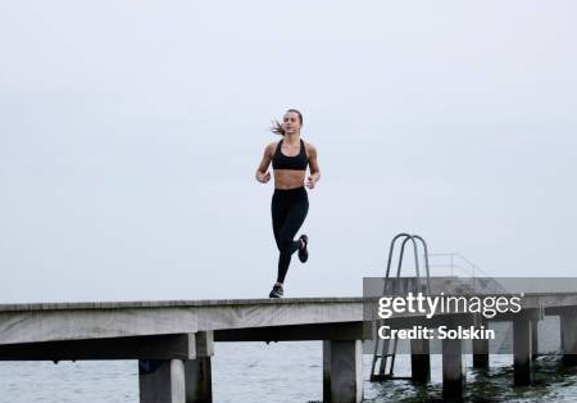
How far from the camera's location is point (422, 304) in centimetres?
2316

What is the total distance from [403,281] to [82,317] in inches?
672

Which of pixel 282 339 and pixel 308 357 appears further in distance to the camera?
pixel 308 357

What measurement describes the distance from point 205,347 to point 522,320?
19.3 metres

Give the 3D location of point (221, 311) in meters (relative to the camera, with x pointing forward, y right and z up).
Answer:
(15.15, -0.88, -1.43)

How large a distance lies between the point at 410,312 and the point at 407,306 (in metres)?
0.20

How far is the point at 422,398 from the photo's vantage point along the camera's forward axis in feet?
94.6

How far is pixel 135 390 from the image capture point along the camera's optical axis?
41240 millimetres

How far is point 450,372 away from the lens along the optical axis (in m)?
26.7

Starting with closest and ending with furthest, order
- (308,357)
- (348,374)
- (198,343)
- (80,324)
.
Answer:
(80,324), (198,343), (348,374), (308,357)

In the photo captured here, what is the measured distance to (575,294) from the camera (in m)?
37.5

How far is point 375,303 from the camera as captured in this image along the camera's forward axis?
68.2ft

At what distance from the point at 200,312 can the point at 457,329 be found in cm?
1407

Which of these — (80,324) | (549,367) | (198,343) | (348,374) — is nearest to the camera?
(80,324)

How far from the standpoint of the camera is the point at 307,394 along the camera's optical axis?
35.0 meters

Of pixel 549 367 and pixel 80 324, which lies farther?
pixel 549 367

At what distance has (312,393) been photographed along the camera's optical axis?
116 ft

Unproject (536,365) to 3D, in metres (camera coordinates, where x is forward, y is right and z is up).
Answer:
(41.90, 8.96, -5.91)

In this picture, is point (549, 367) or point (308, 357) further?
point (308, 357)

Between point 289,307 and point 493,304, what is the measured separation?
13.2 m

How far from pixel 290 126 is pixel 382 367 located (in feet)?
50.9

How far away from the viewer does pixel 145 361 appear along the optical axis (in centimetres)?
1402

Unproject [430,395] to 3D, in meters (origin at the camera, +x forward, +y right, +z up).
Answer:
(29.52, 3.61, -4.95)
